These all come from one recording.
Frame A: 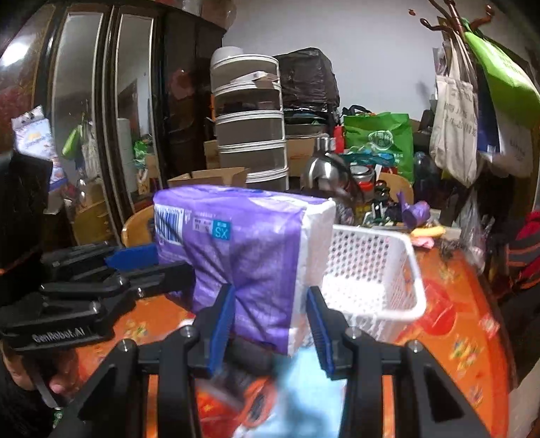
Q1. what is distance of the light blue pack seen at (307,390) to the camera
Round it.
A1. 7 inches.

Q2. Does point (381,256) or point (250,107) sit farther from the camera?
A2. Point (250,107).

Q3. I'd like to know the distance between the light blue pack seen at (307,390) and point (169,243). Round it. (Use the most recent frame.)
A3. 8 inches.

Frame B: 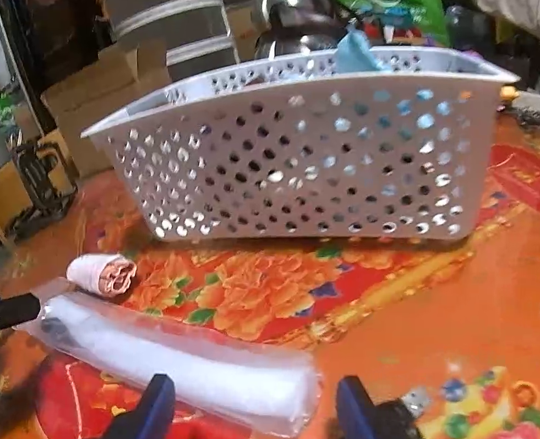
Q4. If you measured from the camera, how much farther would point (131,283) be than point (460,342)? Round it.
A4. 4 inches.

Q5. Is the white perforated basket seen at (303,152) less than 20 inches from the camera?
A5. Yes.

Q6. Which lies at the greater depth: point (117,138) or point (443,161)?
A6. Point (117,138).

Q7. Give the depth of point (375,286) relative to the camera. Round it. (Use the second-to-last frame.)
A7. 15 inches.

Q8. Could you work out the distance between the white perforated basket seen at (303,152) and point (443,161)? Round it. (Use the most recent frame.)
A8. 3 inches.

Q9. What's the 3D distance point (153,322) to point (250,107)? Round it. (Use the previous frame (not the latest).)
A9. 27 inches.

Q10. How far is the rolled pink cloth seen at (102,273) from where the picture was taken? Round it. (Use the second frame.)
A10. 9 inches.

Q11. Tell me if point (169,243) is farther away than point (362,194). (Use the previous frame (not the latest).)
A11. No.

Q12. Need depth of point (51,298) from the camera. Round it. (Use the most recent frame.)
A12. 9 inches.

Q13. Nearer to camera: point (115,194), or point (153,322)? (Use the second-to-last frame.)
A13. Point (153,322).

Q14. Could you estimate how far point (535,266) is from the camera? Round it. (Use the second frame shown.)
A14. 7 inches.

